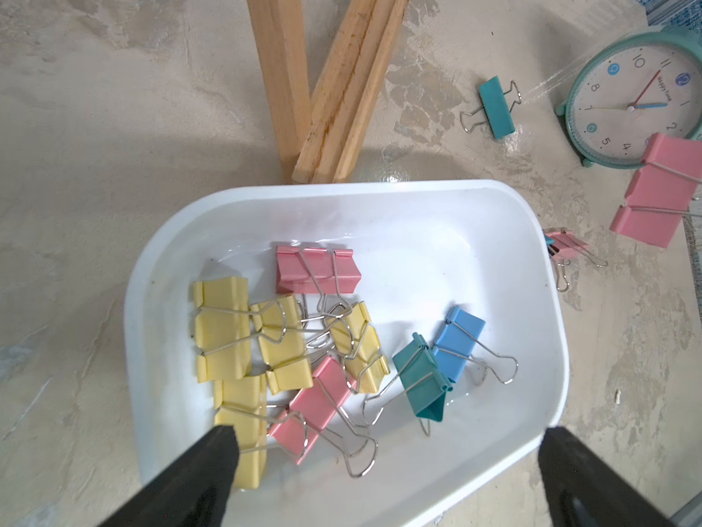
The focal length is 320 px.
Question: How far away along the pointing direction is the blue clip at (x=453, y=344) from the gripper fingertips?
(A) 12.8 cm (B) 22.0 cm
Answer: A

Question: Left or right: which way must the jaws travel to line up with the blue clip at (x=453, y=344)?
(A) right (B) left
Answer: A

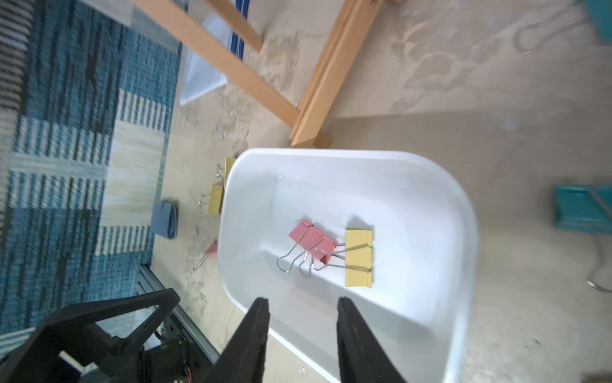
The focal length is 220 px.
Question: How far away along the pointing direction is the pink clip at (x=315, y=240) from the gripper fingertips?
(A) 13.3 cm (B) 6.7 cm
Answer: A

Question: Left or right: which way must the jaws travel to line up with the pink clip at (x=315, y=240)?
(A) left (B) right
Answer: B

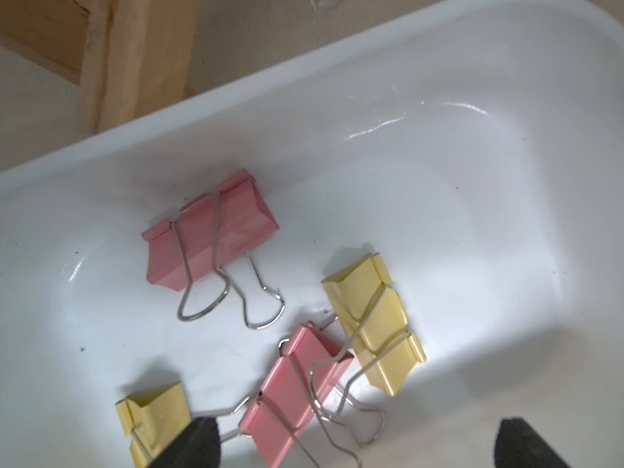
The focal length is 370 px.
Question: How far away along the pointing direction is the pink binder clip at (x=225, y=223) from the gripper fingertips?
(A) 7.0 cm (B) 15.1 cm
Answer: A

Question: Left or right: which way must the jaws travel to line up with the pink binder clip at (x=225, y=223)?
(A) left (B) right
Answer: A

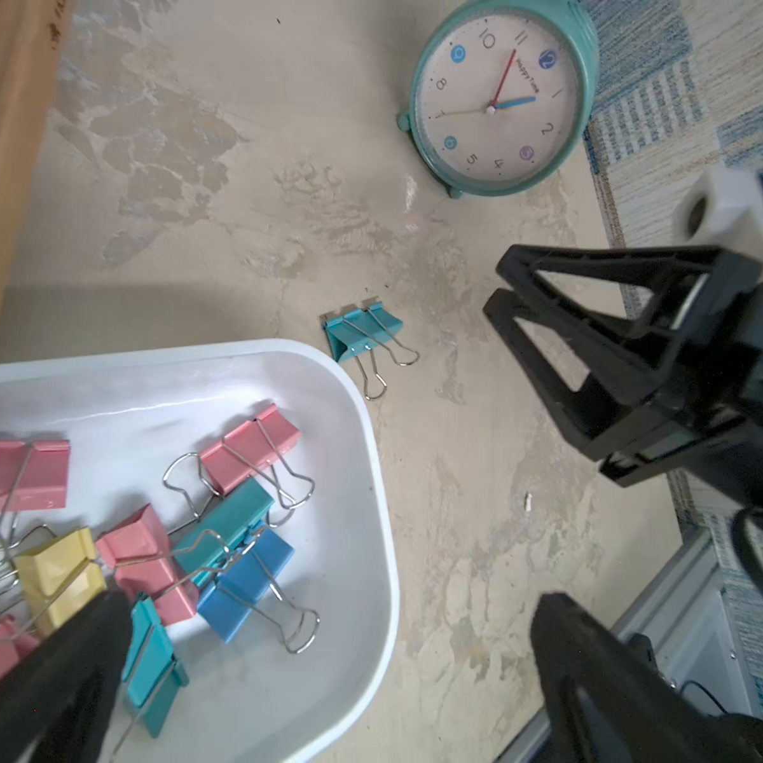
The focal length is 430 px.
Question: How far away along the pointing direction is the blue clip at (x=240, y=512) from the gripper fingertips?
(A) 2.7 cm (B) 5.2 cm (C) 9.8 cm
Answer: C

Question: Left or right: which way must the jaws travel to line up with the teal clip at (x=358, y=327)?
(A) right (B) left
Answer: A

